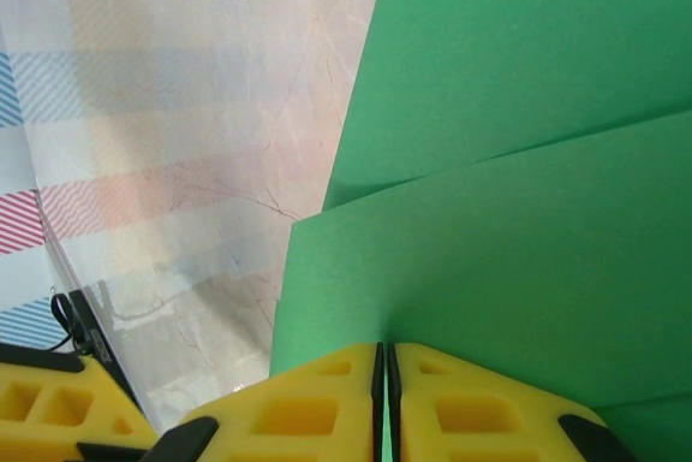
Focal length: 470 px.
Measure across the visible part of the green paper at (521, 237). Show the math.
Real size ~ 3.4 cm
Opposite edges: (509, 156), (544, 387)
Apparent size = sqrt((544 - 509)**2 + (387 - 156)**2) = 234 px
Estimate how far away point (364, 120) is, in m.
0.09
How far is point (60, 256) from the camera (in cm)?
53.8
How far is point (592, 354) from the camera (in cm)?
6.3
